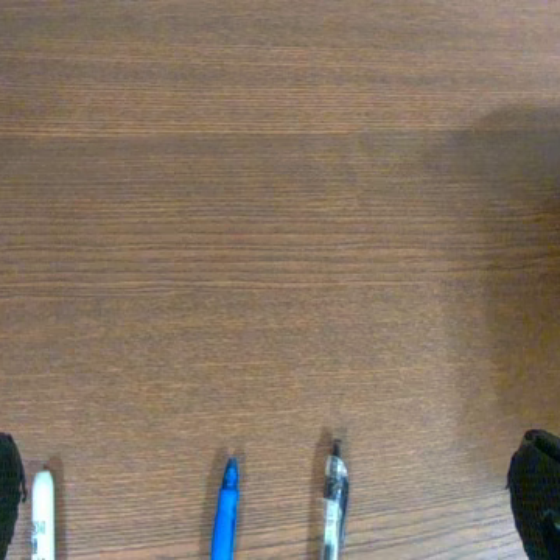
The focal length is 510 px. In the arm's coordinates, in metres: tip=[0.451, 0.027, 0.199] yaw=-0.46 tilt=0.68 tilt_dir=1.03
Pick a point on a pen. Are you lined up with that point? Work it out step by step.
Pen: pixel (223, 535)
Going straight down, the gripper lands at: (249, 415)
Gap right in the image ≈ -0.013 m
Gap up in the image ≈ -0.064 m
Image right, in the arm's axes = (cos(yaw), sin(yaw)) = (cos(-0.46), sin(-0.46)) = (0.896, -0.444)
Image up, in the arm's axes = (-sin(yaw), cos(yaw)) = (0.444, 0.896)
Move = gap right * image right + gap up * image up = -0.013 * (0.896, -0.444) + (-0.064) * (0.444, 0.896) = (-0.040, -0.052) m
Goal = tip + move = (0.451, 0.027) + (-0.040, -0.052) = (0.411, -0.025) m
Distance to move = sqrt((-0.040)^2 + (-0.052)^2) = 0.066 m
Lined up (within 0.02 m)? 0.066 >= 0.02, so no
